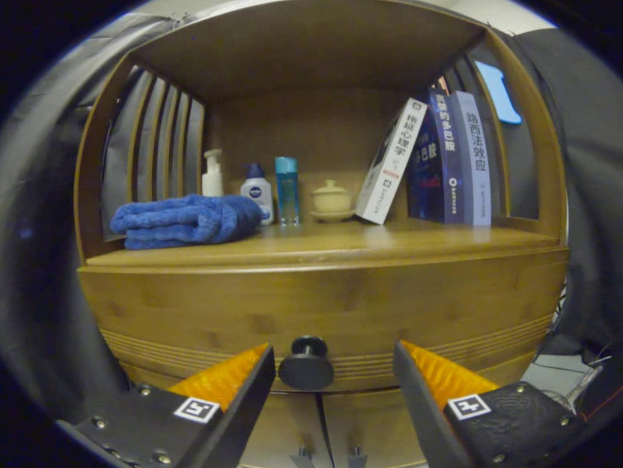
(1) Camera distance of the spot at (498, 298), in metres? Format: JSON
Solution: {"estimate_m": 0.161}
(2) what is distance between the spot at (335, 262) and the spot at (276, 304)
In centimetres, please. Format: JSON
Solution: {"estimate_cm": 5.6}
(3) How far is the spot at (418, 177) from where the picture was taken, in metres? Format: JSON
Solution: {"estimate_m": 0.420}
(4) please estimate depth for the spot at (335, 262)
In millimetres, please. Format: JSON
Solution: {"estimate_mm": 173}
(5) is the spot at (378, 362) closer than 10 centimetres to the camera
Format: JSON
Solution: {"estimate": false}
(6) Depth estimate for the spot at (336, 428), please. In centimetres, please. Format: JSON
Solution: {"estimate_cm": 17.7}
